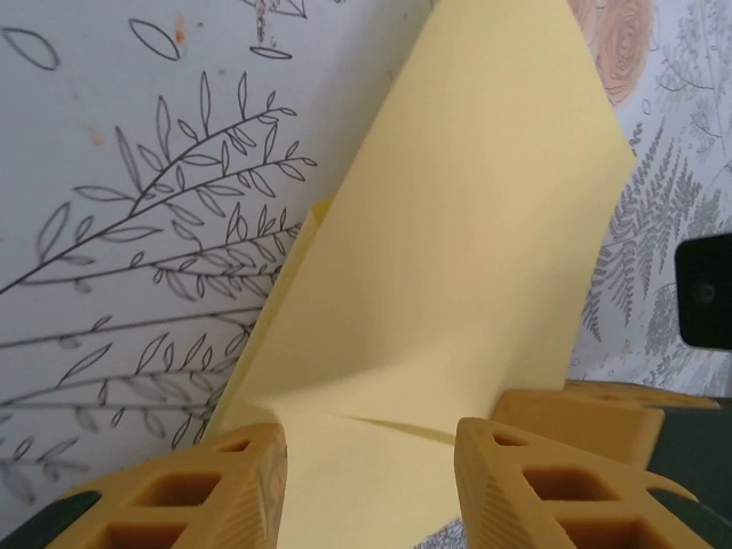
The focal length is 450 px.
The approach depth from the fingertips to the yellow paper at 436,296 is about 1.4 in.
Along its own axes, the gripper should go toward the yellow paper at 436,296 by 0.7 in right and 0.6 in up.
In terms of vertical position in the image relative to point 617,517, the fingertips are further up.
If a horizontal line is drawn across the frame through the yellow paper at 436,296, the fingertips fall below it.
